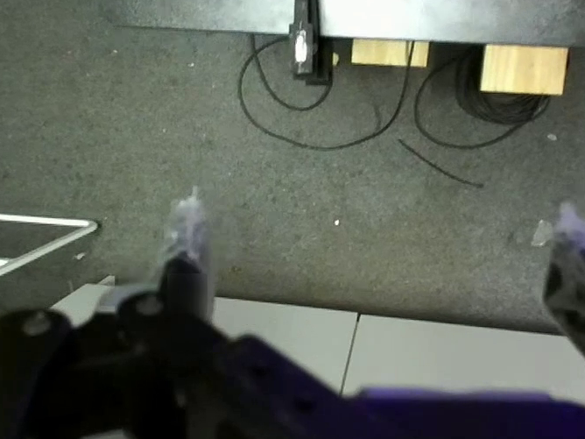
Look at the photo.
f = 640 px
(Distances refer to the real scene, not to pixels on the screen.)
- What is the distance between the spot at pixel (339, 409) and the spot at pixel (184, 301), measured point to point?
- Around 47 millimeters.
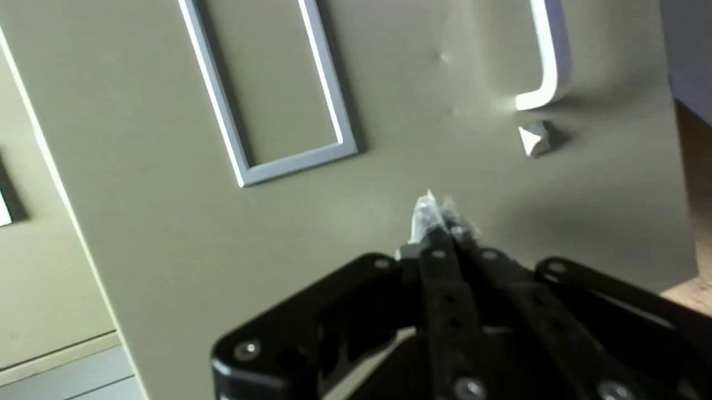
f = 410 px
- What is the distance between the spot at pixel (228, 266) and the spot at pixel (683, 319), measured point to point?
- Around 169 millimeters.
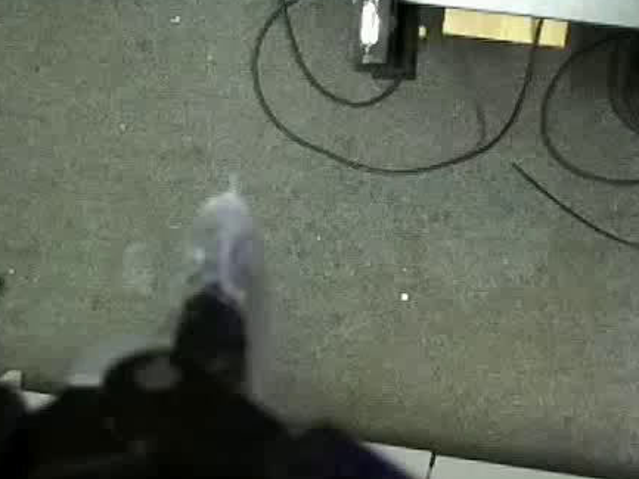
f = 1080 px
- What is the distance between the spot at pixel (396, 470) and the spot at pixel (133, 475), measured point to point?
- Around 32 millimeters.
